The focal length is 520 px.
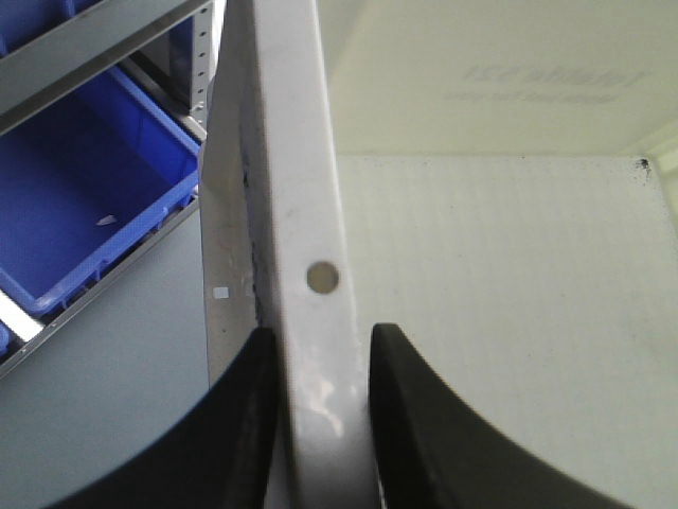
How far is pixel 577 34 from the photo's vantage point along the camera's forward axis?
0.855 ft

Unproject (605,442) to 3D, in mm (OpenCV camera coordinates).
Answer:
(181, 137, 336)

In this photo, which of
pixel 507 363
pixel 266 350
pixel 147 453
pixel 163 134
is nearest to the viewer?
pixel 147 453

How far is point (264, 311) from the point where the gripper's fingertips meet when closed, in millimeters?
18

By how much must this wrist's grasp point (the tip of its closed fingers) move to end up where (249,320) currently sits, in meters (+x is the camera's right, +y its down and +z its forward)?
(-0.036, 0.013, 0.128)

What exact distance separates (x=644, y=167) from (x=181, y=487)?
442mm

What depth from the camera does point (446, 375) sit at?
31.3cm

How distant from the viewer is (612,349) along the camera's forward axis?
35.4cm

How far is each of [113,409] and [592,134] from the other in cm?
100.9

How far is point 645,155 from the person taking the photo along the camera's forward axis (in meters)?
0.406

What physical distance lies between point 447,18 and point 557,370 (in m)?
0.234

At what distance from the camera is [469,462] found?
67 mm

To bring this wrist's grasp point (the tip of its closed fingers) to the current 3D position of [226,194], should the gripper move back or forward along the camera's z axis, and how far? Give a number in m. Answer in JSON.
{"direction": "forward", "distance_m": 0.140}

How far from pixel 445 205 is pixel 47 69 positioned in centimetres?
36.0

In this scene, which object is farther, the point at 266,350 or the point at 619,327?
the point at 619,327

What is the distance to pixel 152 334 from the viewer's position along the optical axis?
1.089 m

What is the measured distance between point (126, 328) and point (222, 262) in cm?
91.2

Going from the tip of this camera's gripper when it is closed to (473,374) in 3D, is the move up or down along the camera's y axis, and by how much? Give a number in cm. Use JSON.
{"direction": "down", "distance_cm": 6.0}

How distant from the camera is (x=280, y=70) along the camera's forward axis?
119 mm

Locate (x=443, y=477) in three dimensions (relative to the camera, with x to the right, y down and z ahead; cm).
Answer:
(1.4, 3.0, 6.3)

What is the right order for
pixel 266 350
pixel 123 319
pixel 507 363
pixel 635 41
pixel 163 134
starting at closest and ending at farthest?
pixel 266 350
pixel 635 41
pixel 507 363
pixel 163 134
pixel 123 319

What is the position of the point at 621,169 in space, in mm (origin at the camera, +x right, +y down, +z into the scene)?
(230, -47, 404)

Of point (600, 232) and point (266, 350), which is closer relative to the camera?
point (266, 350)

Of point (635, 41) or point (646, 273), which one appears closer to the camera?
point (635, 41)

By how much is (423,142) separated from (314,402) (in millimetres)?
265

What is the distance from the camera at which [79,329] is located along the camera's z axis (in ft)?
3.450

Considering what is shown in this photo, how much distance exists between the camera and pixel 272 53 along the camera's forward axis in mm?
119
